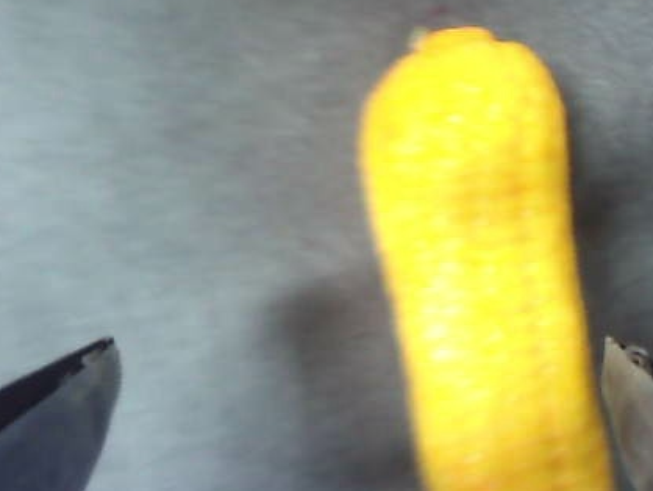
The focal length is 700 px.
How far from the camera would you say the corn at pixel 489,321 is?
(A) 0.06 meters (B) 0.13 meters
Answer:
B
Judging from the image, how far is the corn at pixel 489,321 from the point at 107,282?
(A) 0.33 meters (B) 0.64 meters (C) 0.09 meters (D) 0.17 meters
Answer:
C
Is it the point at 344,21 or the point at 592,393 that's farther from the camera?
(A) the point at 344,21 (B) the point at 592,393
Answer:
A
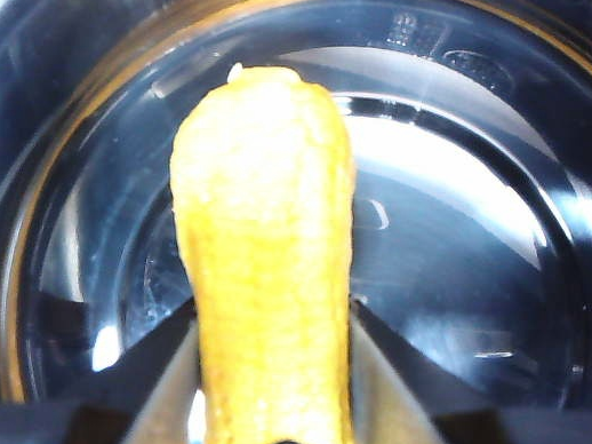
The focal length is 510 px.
How far from the camera would you say the point at 140,404 is?
(A) 0.14 meters (B) 0.08 meters
Answer:
B
Judging from the image, how far is the corn at pixel 265,279 from the point at 420,159?
(A) 0.03 meters (B) 0.09 meters (C) 0.02 meters (D) 0.05 meters
Answer:
B
Is it the corn at pixel 265,279 or the point at 420,159 that's farther from the camera?
(A) the point at 420,159 (B) the corn at pixel 265,279
Answer:
A
